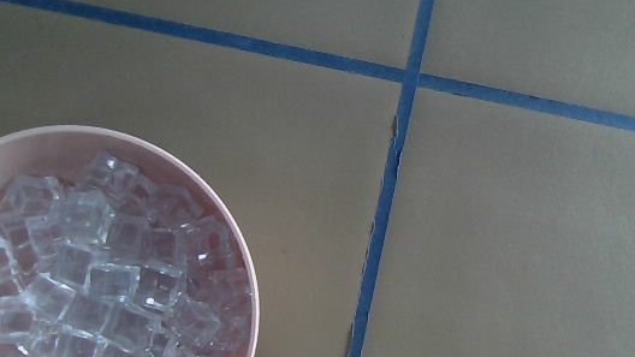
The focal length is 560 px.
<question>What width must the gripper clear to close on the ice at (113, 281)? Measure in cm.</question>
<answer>2.8</answer>
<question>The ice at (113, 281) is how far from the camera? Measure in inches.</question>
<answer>13.0</answer>
